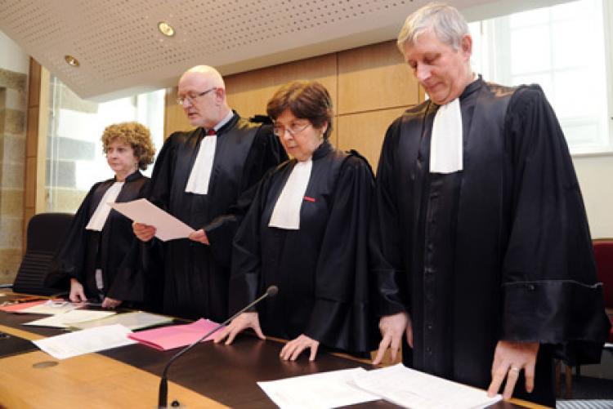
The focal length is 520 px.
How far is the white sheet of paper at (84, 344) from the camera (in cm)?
186.2
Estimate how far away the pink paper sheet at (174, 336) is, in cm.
194.2
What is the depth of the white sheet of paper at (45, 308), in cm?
260.2
